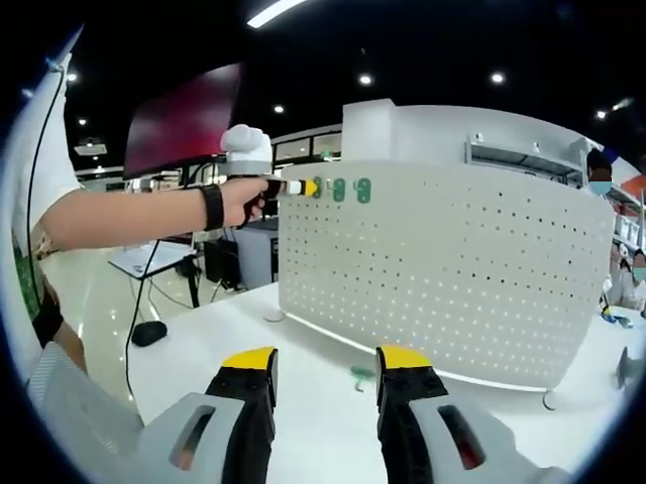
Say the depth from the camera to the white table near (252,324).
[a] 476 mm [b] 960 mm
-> [a]
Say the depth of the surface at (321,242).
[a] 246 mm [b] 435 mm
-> [b]
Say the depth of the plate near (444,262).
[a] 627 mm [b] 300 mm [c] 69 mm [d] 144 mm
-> [b]
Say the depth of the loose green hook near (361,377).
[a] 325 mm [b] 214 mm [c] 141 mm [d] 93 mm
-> [a]
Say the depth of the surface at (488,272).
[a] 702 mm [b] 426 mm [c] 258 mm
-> [c]
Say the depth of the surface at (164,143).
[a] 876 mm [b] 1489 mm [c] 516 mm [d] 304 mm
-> [c]
